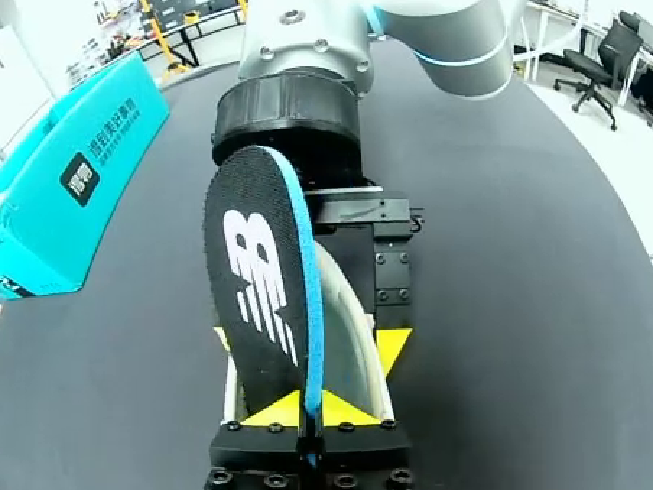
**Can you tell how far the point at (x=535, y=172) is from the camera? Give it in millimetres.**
290

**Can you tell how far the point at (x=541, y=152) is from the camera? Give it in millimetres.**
311

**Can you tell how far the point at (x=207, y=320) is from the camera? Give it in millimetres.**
241

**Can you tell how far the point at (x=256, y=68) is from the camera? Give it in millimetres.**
175

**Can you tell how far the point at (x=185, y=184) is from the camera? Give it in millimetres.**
358

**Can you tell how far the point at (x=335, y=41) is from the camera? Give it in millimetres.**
160

